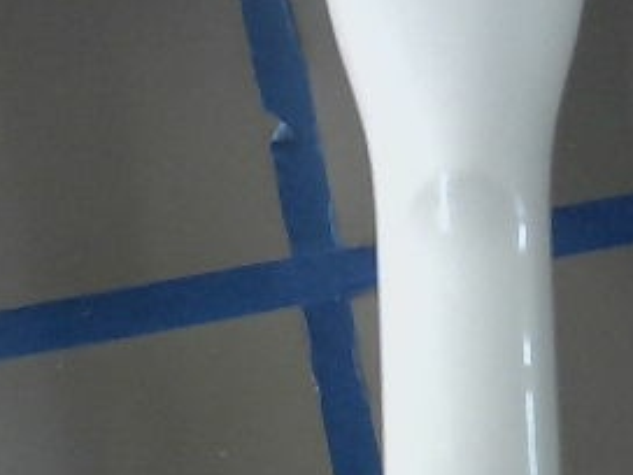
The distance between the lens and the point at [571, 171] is 20.6 cm.
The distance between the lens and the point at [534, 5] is 13.7 cm.
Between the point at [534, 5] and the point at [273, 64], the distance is 7.7 cm.
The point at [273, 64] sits 20.4 cm from the camera.
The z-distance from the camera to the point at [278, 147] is 20.7 cm.
